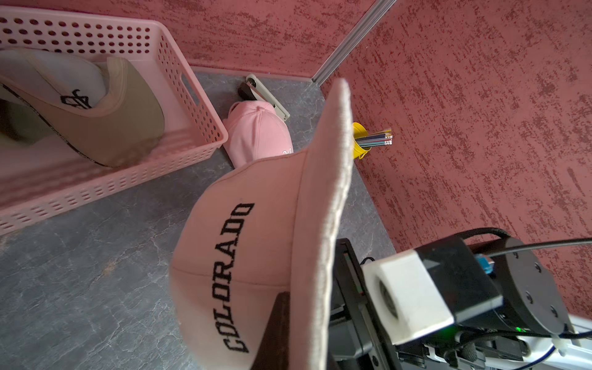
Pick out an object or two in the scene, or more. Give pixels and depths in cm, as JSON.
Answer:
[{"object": "tan-brimmed cap", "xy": [96, 118], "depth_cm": 32.4}]

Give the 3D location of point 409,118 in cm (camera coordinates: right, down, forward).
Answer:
(36.8, -19.4, 66.2)

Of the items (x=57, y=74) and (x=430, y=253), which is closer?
(x=430, y=253)

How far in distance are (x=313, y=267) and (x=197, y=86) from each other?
1.416 ft

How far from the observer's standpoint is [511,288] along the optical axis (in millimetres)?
139

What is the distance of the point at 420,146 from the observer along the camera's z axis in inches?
25.86

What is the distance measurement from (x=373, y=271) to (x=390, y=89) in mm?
721

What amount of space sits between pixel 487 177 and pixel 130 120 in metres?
0.837

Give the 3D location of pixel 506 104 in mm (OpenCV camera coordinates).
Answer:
(519, -181, 506)

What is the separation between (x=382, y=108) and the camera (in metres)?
0.711

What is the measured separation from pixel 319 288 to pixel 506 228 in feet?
2.473

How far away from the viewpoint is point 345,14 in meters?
0.619

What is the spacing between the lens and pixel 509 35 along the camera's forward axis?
0.478m

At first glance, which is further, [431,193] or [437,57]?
[431,193]

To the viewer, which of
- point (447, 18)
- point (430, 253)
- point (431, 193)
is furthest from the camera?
point (431, 193)

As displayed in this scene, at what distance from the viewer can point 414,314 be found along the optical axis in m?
0.086

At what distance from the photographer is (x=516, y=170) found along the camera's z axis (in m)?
0.521

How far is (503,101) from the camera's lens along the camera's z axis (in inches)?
20.03
